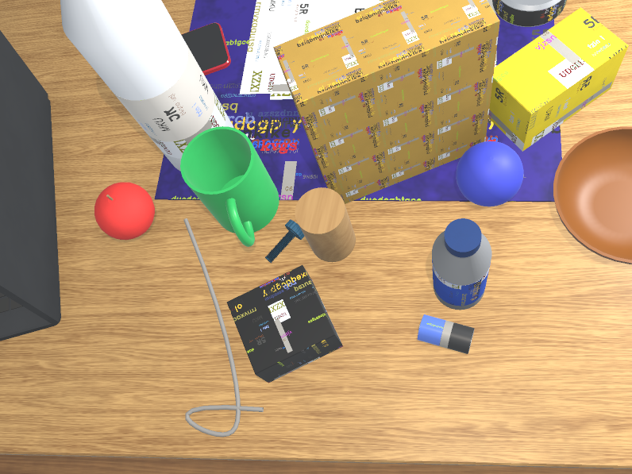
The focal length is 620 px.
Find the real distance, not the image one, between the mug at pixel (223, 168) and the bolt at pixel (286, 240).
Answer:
Roughly 0.111 meters
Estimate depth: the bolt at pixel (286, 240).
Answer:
Roughly 0.673 meters
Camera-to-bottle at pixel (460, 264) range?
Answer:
Roughly 0.526 meters
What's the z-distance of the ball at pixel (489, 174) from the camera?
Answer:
Roughly 0.604 meters
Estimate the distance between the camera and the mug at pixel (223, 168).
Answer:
Roughly 0.700 meters
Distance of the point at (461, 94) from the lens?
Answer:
Roughly 0.575 meters
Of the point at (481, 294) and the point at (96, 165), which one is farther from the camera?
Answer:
The point at (96, 165)
